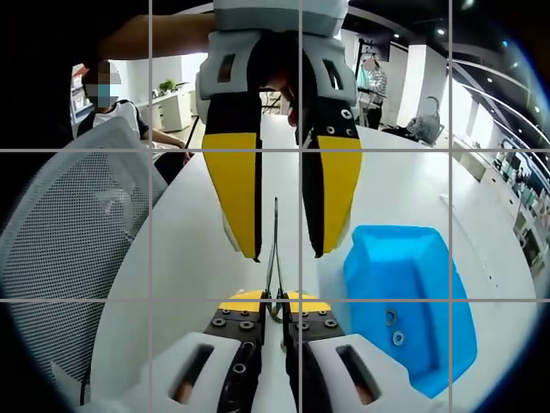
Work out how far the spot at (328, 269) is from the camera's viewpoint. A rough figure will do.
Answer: 0.18 metres
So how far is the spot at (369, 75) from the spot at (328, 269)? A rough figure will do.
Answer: 1.96 metres
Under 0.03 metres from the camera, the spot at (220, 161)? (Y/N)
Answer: N
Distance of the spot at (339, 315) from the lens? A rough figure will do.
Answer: 0.14 metres
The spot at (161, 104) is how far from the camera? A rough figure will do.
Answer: 2.37 metres
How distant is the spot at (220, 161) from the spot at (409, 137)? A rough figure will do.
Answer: 2.27 metres
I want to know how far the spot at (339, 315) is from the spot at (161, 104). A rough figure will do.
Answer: 3.68 metres
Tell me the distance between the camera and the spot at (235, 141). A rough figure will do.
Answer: 0.06 metres
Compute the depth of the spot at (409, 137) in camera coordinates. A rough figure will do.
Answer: 1.54 metres
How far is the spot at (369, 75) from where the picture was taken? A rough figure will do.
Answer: 1.25 metres
